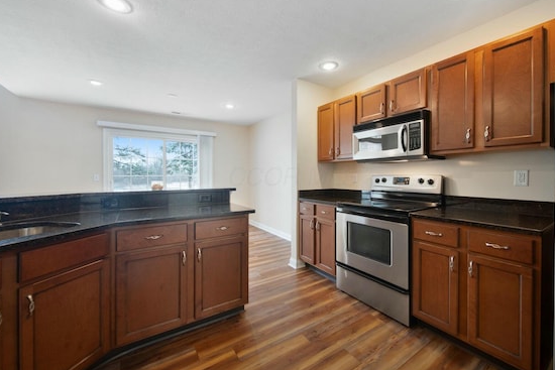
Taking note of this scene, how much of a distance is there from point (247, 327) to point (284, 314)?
0.34 m

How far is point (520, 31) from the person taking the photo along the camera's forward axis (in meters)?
1.54

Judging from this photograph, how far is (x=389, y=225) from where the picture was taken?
6.50ft

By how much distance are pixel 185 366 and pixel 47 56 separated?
3.24 metres

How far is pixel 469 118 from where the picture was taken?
1774 mm

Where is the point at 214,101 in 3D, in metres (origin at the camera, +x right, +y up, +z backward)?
(-1.04, 1.42, -4.06)

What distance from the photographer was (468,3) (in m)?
1.62

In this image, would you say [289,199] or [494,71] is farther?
[289,199]

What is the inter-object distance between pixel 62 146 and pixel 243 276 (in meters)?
4.29

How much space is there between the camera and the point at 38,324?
51.1 inches

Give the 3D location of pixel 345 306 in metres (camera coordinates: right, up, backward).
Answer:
(0.65, -1.13, -2.24)

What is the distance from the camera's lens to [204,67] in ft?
9.14

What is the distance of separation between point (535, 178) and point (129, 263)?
2.95 meters

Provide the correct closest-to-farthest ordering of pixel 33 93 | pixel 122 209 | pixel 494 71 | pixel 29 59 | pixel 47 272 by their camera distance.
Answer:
pixel 47 272
pixel 494 71
pixel 122 209
pixel 29 59
pixel 33 93

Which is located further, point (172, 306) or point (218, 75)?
point (218, 75)

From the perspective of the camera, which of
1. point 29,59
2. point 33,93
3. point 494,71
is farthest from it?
point 33,93

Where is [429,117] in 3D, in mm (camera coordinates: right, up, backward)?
(1380, 614, -2054)

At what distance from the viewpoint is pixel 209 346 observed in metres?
1.79

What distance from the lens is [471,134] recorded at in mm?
1769

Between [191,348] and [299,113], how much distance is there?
265cm

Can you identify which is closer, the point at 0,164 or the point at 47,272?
the point at 47,272

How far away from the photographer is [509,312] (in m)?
1.37

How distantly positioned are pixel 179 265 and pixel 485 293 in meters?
2.08
